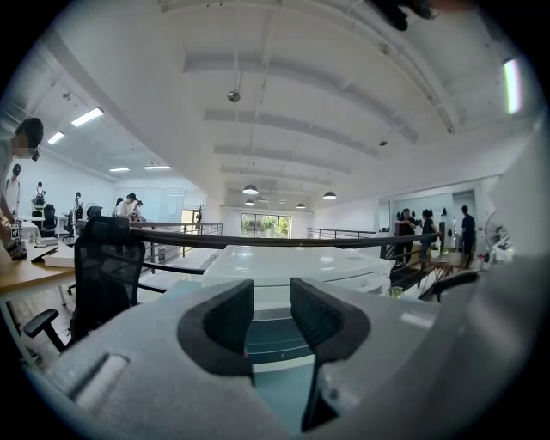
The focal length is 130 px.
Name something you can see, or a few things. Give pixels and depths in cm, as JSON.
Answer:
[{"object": "oven", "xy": [292, 266], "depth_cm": 23.7}]

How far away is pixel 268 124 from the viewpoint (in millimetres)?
2816

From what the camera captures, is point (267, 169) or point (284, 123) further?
point (267, 169)

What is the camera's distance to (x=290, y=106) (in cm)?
233.4

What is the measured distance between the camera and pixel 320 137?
126.62 inches

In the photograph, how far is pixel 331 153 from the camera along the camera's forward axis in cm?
384.8

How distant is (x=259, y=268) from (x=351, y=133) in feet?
13.68

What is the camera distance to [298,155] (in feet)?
13.60

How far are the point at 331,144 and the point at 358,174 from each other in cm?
203.6

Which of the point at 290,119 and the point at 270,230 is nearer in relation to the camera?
the point at 290,119

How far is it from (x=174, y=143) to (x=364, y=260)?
322.9 centimetres

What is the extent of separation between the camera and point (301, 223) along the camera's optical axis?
615.2cm

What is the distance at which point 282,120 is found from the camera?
281.5 centimetres

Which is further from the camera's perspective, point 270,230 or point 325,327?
point 270,230

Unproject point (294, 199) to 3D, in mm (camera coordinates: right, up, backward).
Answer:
(970, 800, -6315)

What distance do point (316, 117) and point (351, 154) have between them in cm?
194.6

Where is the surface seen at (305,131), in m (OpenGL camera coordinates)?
(0.802, 2.191, -2.982)

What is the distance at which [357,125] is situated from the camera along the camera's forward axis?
8.341 feet
